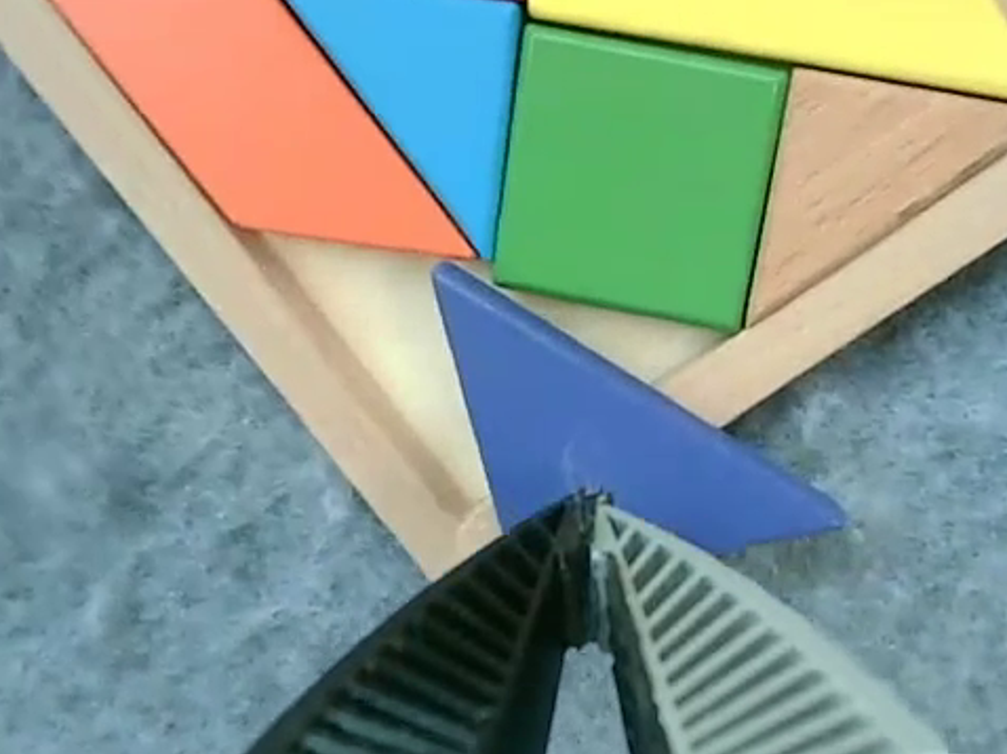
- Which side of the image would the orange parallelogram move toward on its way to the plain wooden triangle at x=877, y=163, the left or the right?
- Right
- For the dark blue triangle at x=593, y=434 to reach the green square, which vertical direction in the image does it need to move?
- Up
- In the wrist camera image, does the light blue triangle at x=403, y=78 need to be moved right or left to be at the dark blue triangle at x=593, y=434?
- Right
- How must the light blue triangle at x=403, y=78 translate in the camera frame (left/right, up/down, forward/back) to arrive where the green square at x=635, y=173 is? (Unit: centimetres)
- Right 3.1 cm, down 1.3 cm, back 0.0 cm
